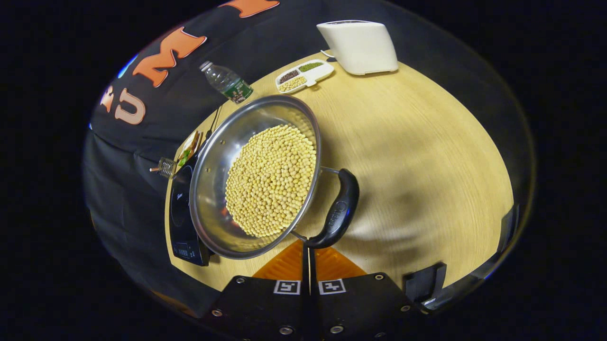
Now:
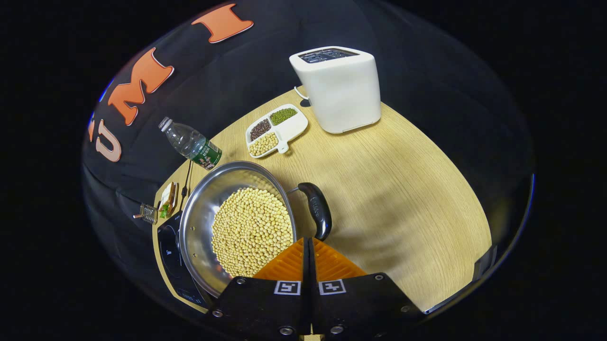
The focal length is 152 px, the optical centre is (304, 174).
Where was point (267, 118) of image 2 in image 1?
[296, 69]
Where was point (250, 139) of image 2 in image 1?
[280, 83]
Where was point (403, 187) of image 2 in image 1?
[419, 113]
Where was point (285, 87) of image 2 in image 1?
[312, 51]
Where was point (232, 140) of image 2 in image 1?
[261, 88]
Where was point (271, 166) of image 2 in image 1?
[300, 98]
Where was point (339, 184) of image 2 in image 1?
[362, 107]
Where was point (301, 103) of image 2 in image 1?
[328, 60]
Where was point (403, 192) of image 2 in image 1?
[419, 116]
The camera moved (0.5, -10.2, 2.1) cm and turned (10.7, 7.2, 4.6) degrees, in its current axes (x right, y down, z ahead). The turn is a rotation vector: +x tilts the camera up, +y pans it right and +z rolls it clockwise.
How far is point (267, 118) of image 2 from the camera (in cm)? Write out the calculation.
Match in image 1: (296, 69)
Lens distortion: too large to triangulate
Depth: about 37.2 cm
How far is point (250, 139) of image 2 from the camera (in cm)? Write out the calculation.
Match in image 1: (280, 83)
Lens distortion: too large to triangulate
Depth: about 35.8 cm
